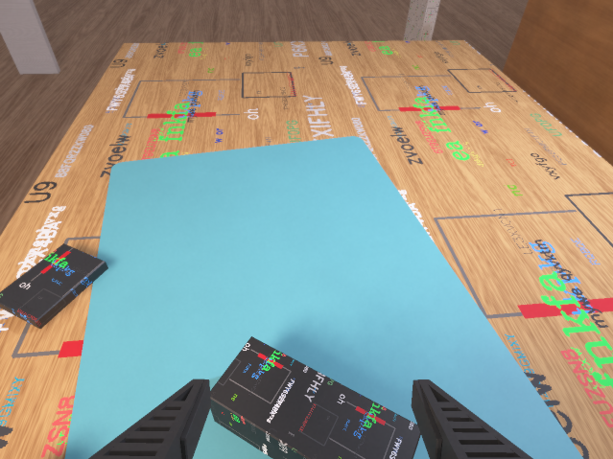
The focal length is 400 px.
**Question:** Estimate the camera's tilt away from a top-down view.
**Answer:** 47 deg

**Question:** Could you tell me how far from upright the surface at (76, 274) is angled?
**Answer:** 90 deg

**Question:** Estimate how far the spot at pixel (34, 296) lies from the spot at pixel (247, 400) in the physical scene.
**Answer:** 19.7 centimetres

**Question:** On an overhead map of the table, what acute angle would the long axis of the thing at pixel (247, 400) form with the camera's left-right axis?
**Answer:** 29 deg

